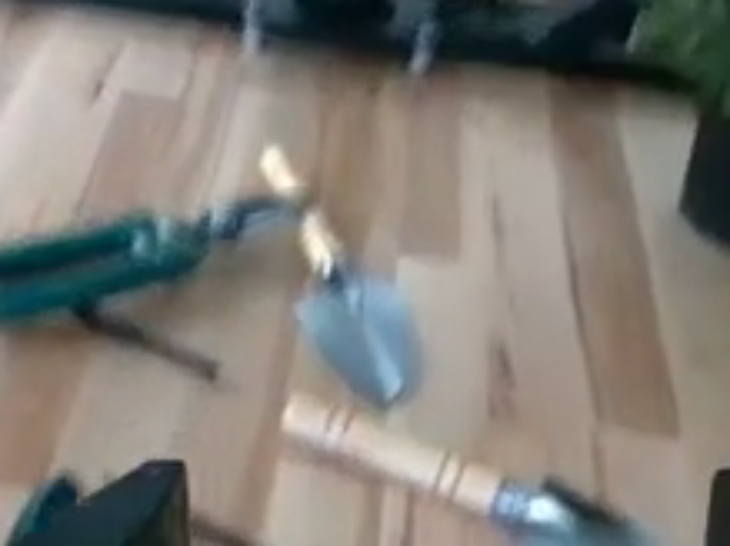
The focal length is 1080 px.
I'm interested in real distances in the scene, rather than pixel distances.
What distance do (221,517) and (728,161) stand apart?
0.336m

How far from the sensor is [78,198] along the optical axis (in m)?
0.561

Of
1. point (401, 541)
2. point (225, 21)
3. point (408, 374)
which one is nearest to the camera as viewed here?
point (401, 541)

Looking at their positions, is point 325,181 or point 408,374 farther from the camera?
point 325,181

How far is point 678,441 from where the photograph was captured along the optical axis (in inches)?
19.05

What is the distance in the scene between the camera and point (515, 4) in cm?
74.6

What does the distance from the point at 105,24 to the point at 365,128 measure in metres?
0.191

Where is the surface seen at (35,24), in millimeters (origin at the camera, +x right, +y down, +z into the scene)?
(-210, -157, 692)

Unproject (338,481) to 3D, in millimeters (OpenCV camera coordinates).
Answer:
(-11, 86, 441)

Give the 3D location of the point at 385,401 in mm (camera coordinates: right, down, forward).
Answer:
(9, 57, 476)

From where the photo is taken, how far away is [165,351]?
1.578ft

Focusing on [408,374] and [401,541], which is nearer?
[401,541]

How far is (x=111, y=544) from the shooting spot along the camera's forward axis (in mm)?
83

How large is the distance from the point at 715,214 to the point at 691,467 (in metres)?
0.180

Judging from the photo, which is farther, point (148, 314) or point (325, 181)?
point (325, 181)

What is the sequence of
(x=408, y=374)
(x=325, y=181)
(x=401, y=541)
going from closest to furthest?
(x=401, y=541) → (x=408, y=374) → (x=325, y=181)

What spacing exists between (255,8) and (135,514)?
2.087 ft

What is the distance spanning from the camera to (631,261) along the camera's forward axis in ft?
1.908

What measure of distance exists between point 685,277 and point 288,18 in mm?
299

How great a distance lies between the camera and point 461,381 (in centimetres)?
49.4

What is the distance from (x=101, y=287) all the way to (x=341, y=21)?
29.1 cm

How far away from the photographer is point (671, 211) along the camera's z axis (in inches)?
24.53

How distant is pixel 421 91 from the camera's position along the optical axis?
2.263 ft
